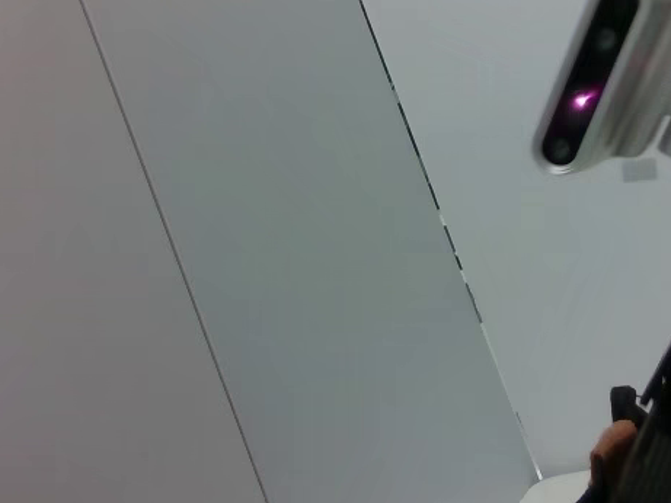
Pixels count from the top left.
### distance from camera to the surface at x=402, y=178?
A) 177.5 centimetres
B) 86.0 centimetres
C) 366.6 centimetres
B

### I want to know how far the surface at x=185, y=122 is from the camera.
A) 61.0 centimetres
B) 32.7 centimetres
A

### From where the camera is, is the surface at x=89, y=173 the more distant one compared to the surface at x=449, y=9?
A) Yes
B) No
B

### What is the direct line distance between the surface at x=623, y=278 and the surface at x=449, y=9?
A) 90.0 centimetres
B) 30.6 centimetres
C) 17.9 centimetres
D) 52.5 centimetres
B

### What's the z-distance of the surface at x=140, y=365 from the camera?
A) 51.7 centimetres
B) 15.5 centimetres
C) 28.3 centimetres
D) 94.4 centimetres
A

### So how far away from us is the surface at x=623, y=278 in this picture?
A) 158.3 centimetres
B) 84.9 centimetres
B

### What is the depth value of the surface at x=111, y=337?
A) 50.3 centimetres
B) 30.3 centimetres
A

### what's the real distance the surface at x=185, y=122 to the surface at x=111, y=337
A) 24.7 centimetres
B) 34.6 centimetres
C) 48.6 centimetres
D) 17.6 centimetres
D

